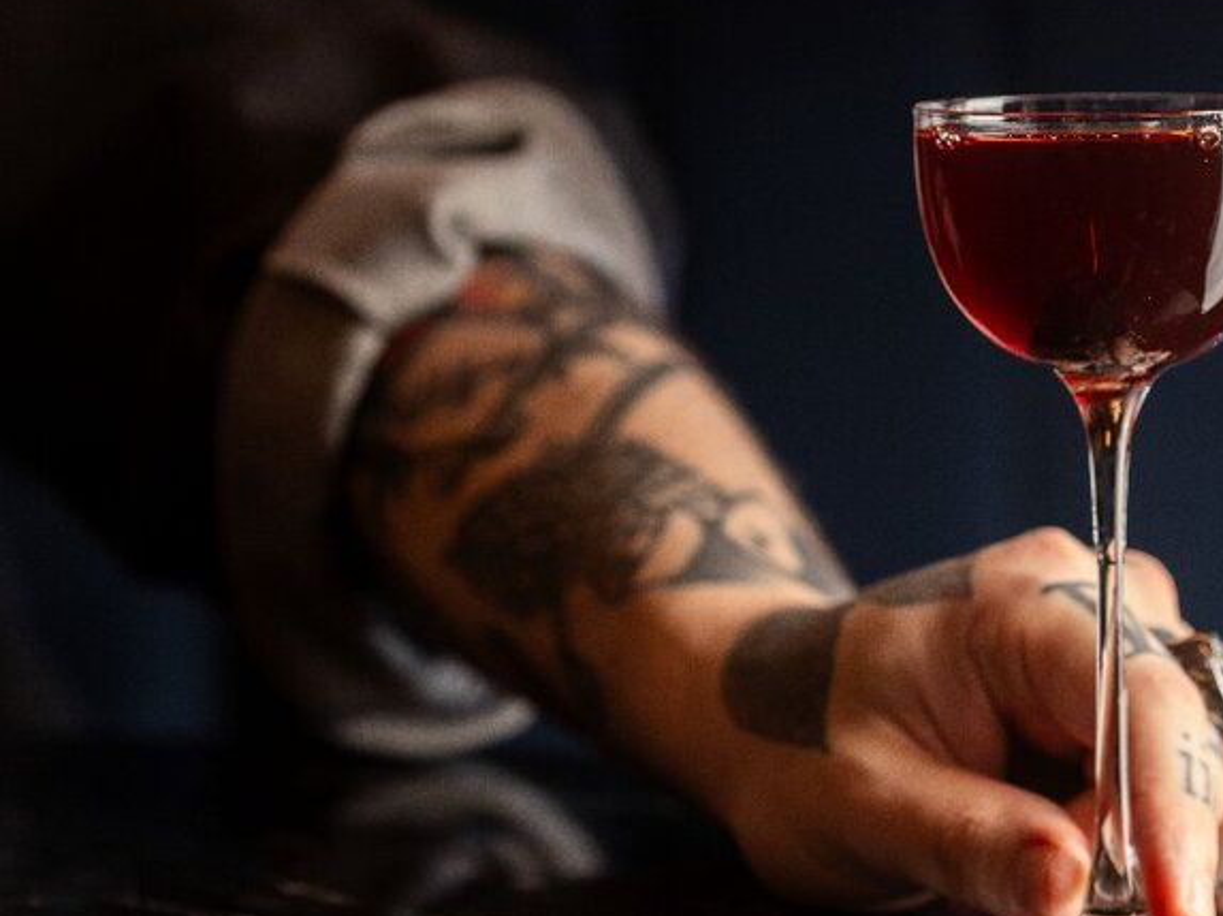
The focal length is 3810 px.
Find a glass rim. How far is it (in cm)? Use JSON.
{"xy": [1102, 109], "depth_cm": 68.1}
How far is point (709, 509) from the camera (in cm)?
84.9
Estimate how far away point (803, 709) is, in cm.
75.2
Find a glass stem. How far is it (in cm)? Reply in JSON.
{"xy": [1108, 665], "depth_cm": 68.5}
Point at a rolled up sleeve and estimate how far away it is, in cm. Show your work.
Location: (327, 368)
Endpoints: (302, 714), (487, 80)
Size in pixels = sqrt((487 - 302)**2 + (714 - 80)**2) = 660 px
Real size ~ 16.2 cm
Depth = focal length * real size / size in pixels = 3810 * 16.2 / 660 = 93.5 cm
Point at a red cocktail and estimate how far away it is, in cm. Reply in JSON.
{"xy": [1106, 319], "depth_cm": 68.9}
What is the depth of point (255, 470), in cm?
92.6
